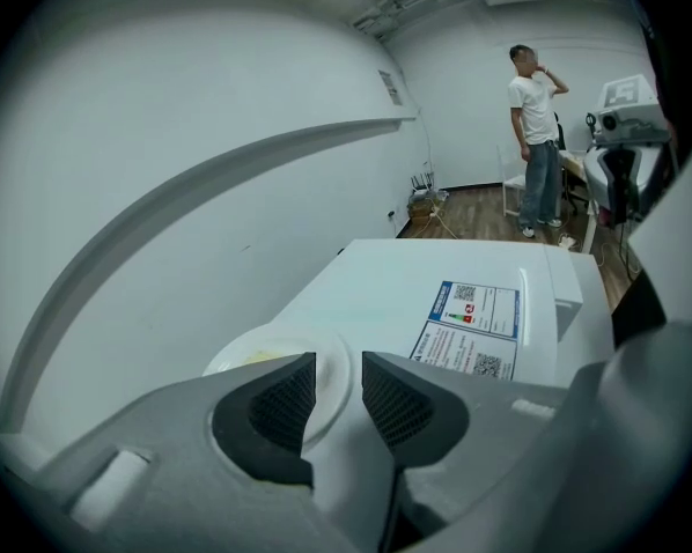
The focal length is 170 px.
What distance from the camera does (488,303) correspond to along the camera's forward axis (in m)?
0.115

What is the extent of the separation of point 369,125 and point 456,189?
2.111 metres

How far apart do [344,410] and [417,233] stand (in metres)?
2.293

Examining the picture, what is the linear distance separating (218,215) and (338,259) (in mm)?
944

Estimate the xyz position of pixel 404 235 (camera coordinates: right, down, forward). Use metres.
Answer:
(0.762, -0.532, 2.172)

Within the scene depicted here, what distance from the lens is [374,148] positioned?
1.681 metres

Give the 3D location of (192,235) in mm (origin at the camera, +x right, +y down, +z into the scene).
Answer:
(-820, -212, 741)

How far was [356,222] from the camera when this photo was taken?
162.7cm

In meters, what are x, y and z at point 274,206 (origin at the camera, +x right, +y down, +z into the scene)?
(-0.468, -0.458, 1.049)

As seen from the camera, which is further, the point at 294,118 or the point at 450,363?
the point at 294,118

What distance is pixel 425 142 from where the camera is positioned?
8.426 ft

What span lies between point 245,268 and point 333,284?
37.88 inches

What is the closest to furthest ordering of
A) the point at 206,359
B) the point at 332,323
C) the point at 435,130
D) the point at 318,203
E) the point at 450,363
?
1. the point at 450,363
2. the point at 332,323
3. the point at 206,359
4. the point at 318,203
5. the point at 435,130

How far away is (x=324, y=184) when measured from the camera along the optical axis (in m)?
1.303

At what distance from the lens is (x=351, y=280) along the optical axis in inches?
8.67

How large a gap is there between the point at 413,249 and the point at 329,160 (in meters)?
1.447

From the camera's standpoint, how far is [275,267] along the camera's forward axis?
1122mm

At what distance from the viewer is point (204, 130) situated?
1.830 feet

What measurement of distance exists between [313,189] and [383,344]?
1346 mm

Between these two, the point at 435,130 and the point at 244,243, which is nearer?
the point at 244,243

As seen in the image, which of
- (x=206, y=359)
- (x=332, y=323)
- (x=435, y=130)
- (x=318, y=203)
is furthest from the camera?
(x=435, y=130)

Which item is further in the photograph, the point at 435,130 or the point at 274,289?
the point at 435,130

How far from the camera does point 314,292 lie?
0.766ft
